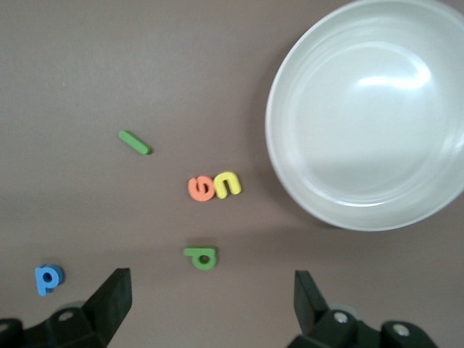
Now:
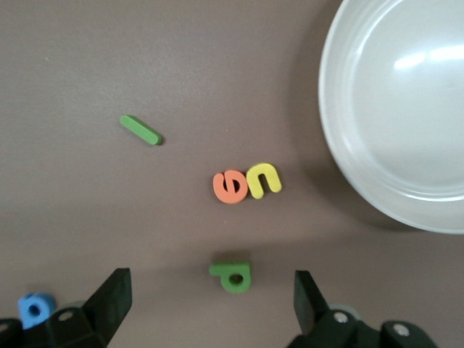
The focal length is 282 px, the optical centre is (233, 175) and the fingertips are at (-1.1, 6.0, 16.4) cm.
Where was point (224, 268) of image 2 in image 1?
[196, 250]
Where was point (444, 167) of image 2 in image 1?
[365, 180]
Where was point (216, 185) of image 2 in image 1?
[190, 187]
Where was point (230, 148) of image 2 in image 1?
[202, 159]
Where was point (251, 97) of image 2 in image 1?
[220, 121]
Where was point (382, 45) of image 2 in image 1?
[319, 86]
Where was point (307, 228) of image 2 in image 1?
[259, 222]
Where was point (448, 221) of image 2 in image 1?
[364, 221]
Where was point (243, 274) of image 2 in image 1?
[210, 255]
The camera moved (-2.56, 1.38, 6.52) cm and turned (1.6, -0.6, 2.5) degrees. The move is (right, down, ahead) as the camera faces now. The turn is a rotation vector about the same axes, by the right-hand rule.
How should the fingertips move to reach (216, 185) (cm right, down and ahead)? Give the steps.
In image 1: (190, 187)
Lens distortion: small
With the camera's turn undone = (190, 187) rotated by (-1.6, 0.6, -2.5) degrees = (194, 197)
Shift in x = 194 − 216 = -22 px
Pixels from centre = 194 − 233 = -39 px
Depth = (focal length × move right − pixels from centre × move ahead) / shift = (282 × (-2.56) − (-39) × 6.52) / (-22) = (-721.92 − (-254.28)) / (-22) = -467.64 / (-22) = 21.3 cm
Right of the camera = (x − centre x) × depth / focal length = (216 − 233) × 21.3 / 282 = -1.3 cm
Down from the camera = (y − centre y) × depth / focal length = (185 − 175) × 21.3 / 282 = 0.8 cm
From the fingertips = (right, down, depth) − fingertips = (-1.3, 0.8, 21.3) − (-1.1, 6.0, 16.4) = (-0.2, -5.2, 4.9) cm
Between the fingers? no
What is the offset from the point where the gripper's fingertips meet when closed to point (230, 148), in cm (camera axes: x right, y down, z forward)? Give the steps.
In image 1: (202, 159)
Lens distortion: small
With the camera's turn undone = (202, 159) rotated by (-1.6, 0.6, -2.5) degrees = (205, 168)
Shift in x = 205 − 230 = -25 px
Pixels from centre = 205 − 233 = -28 px
Depth = (focal length × move right − pixels from centre × move ahead) / shift = (282 × (-2.56) − (-28) × 6.52) / (-25) = (-721.92 − (-182.56)) / (-25) = -539.36 / (-25) = 21.6 cm
Right of the camera = (x − centre x) × depth / focal length = (230 − 233) × 21.6 / 282 = -0.2 cm
Down from the camera = (y − centre y) × depth / focal length = (148 − 175) × 21.6 / 282 = -2.1 cm
From the fingertips = (right, down, depth) − fingertips = (-0.2, -2.1, 21.6) − (-1.1, 6.0, 16.4) = (0.9, -8.1, 5.2) cm
Between the fingers? no
